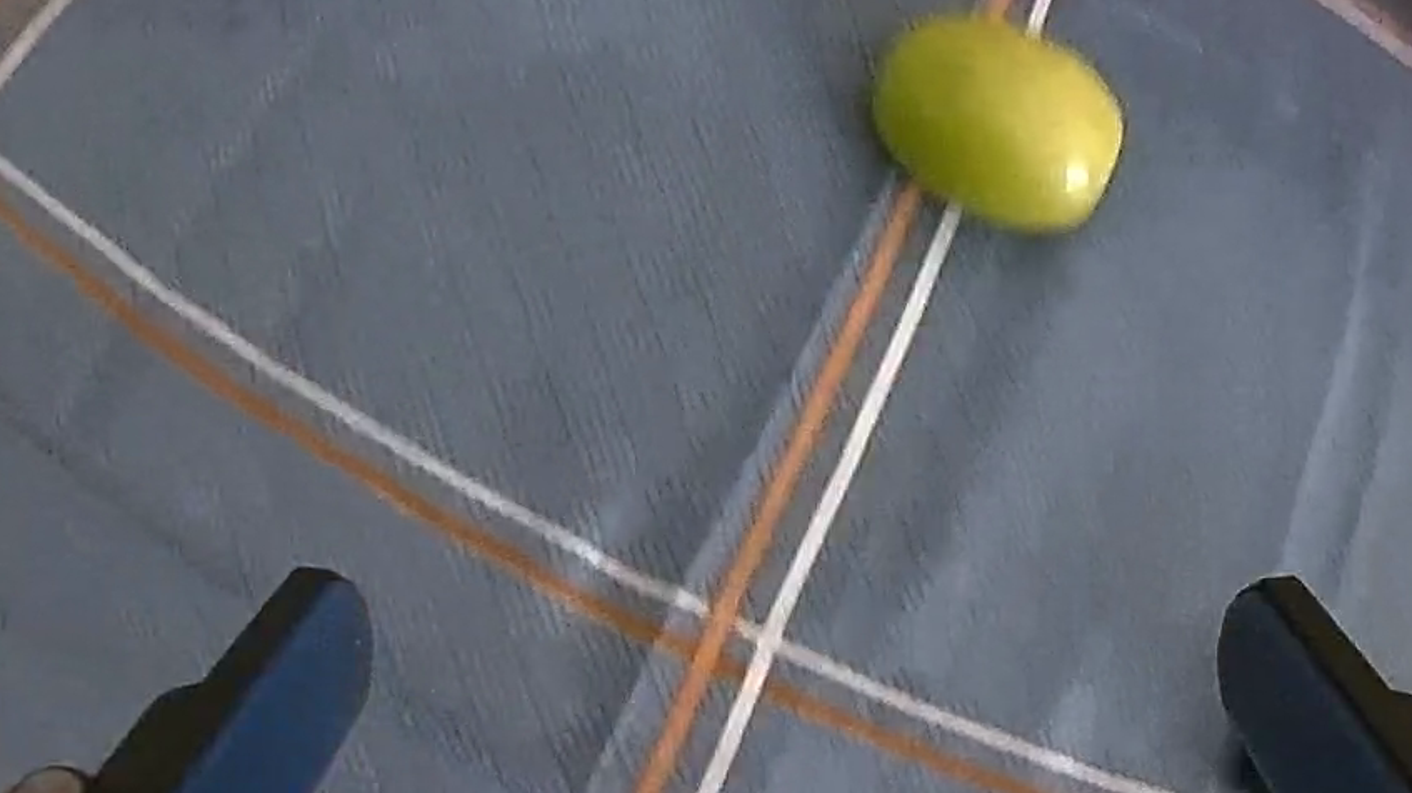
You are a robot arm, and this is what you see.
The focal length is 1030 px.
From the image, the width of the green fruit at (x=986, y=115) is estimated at 2.0 inches.
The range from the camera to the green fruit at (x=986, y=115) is 7.4 inches.
